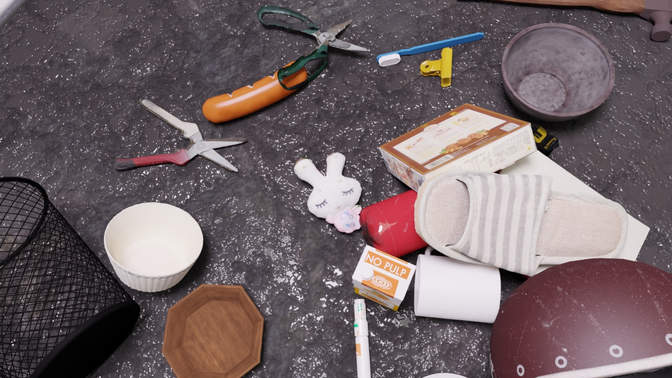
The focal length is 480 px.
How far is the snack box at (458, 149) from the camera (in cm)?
61.3
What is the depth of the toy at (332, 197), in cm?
65.4
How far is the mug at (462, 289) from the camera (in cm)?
59.5
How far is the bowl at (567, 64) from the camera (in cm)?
67.0
